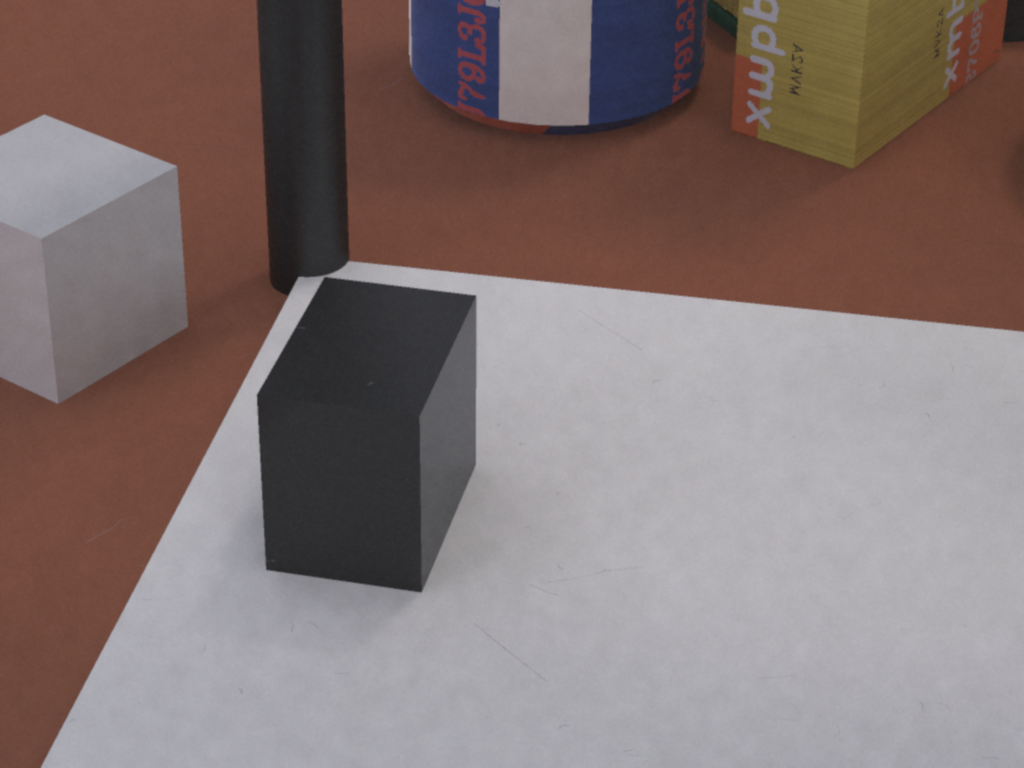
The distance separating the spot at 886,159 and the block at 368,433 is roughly 252 mm.
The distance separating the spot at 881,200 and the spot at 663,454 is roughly 149 mm.
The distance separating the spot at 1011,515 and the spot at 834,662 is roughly 68 mm.
